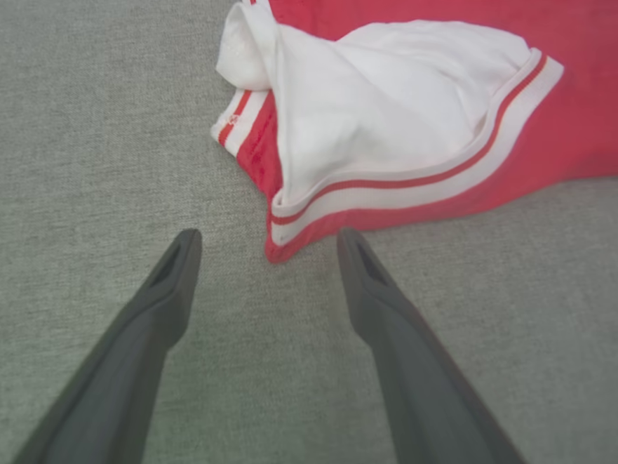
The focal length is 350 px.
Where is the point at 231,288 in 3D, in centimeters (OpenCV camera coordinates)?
(-3.0, 2.2, 13.2)

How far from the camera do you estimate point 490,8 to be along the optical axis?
0.199 m

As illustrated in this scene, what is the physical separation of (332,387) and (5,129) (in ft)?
0.604

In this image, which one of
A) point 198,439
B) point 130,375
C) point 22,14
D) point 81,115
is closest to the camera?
point 130,375

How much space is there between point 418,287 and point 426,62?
94 millimetres

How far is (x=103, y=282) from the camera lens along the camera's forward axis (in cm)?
12.8

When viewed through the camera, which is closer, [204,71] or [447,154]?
[447,154]

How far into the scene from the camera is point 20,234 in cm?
13.0

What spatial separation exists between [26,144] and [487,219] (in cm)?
20.9

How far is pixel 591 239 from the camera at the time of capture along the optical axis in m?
0.155

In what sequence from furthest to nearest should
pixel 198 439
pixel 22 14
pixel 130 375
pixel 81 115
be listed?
1. pixel 22 14
2. pixel 81 115
3. pixel 198 439
4. pixel 130 375

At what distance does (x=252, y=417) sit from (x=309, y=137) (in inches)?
3.90

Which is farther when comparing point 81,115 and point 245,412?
point 81,115

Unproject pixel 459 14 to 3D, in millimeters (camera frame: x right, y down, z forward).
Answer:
(87, -125, 194)

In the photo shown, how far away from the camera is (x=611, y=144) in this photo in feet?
0.521

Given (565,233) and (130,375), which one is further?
(565,233)

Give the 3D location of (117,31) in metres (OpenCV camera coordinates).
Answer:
(-0.105, -0.110, 0.174)

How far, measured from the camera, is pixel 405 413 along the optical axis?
6.6cm

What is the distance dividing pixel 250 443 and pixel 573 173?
175 millimetres

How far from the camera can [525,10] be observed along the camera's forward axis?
20.2cm

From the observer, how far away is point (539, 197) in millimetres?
158

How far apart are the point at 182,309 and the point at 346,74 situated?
0.101 m

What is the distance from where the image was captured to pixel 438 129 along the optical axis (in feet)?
0.441
